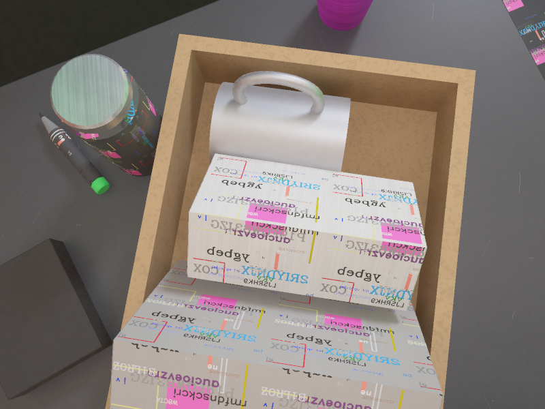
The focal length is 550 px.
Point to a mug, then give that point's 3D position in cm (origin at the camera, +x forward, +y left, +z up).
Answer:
(279,122), at (45.8, -0.6, 6.9)

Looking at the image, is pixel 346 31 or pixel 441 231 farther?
pixel 346 31

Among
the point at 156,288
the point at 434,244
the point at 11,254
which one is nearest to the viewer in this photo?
the point at 156,288

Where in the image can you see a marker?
(75,156)

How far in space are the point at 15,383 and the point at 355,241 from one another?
12.88 inches

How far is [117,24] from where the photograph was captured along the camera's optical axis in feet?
3.44

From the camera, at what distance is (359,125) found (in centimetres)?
53.8

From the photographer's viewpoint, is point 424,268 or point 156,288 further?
point 424,268

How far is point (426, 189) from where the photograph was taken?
524 mm

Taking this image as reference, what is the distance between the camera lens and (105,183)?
52.9cm

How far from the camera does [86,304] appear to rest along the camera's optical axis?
0.50m

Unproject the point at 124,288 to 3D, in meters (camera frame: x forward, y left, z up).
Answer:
(0.524, 0.142, -0.080)

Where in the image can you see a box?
(44, 319)

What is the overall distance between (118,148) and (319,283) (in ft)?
0.64

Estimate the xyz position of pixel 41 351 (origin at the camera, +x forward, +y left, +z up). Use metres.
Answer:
(0.485, 0.205, -0.130)

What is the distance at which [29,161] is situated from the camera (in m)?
0.55

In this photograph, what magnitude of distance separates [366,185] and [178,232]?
19.0cm

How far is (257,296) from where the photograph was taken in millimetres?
439

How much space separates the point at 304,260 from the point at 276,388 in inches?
3.80

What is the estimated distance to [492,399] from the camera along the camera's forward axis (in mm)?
491
